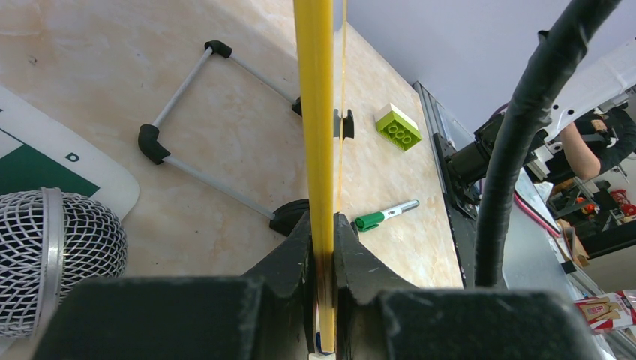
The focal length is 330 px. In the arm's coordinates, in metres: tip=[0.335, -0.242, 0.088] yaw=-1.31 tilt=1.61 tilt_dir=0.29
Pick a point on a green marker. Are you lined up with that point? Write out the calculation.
Green marker: at (367, 221)
Going straight down, the gripper lands at: (242, 282)
Error right in the picture ≈ 0.112 m
Error up in the picture ≈ 0.092 m
Picture right, in the arm's axes = (cos(yaw), sin(yaw)) = (cos(-1.31), sin(-1.31)) = (0.258, -0.966)
Picture up, in the arm's axes = (-sin(yaw), cos(yaw)) = (0.966, 0.258)
Move = error right · picture right + error up · picture up = 0.112 · (0.258, -0.966) + 0.092 · (0.966, 0.258) = (0.118, -0.084) m
Target = tip + move = (0.335, -0.242) + (0.118, -0.084) = (0.453, -0.326) m
Length of the move = √(0.118² + (-0.084)²) = 0.145 m
Lined up (within 0.02 m)? 0.145 ≥ 0.02, so no
